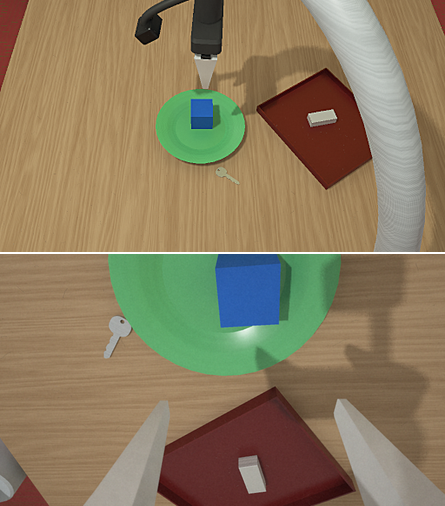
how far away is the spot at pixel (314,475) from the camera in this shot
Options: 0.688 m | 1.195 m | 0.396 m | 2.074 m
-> 0.396 m
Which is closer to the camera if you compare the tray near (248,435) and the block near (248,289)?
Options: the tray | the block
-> the block
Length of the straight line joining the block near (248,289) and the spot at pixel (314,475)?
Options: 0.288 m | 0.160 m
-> 0.288 m
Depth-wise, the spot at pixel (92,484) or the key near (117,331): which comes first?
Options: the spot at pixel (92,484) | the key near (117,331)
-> the key near (117,331)
